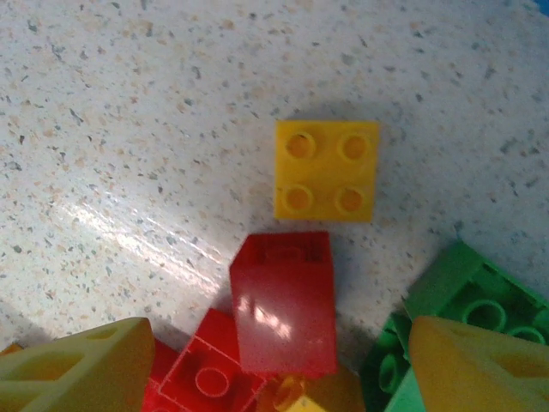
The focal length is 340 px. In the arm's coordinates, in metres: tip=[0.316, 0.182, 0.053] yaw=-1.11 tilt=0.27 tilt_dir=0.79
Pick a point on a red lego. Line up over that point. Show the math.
Red lego: at (280, 270)
Spot straight below the gripper: (283, 315)
Error right in the image ≈ -0.001 m
Error up in the image ≈ 0.014 m
Image right, in the arm's axes = (cos(yaw), sin(yaw)) = (cos(-1.11), sin(-1.11)) = (0.445, -0.896)
Image up, in the arm's axes = (-sin(yaw), cos(yaw)) = (0.896, 0.445)
Move = error right · image right + error up · image up = -0.001 · (0.445, -0.896) + 0.014 · (0.896, 0.445) = (0.012, 0.007) m
Goal = tip + move = (0.316, 0.182) + (0.012, 0.007) = (0.328, 0.189) m
Length of the move = √(0.012² + 0.007²) = 0.014 m
Lined up before moving (within 0.02 m)? 0.014 < 0.02, so yes
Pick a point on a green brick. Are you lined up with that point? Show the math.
Green brick: at (464, 287)
Spot straight below the gripper: (283, 315)
Error right in the image ≈ 0.058 m
Error up in the image ≈ 0.005 m
Image right, in the arm's axes = (cos(yaw), sin(yaw)) = (cos(-1.11), sin(-1.11)) = (0.445, -0.896)
Image up, in the arm's axes = (-sin(yaw), cos(yaw)) = (0.896, 0.445)
Move = error right · image right + error up · image up = 0.058 · (0.445, -0.896) + 0.005 · (0.896, 0.445) = (0.030, -0.050) m
Goal = tip + move = (0.316, 0.182) + (0.030, -0.050) = (0.346, 0.132) m
Length of the move = √(0.030² + (-0.050)²) = 0.058 m
Lined up (within 0.02 m)? 0.058 ≥ 0.02, so no
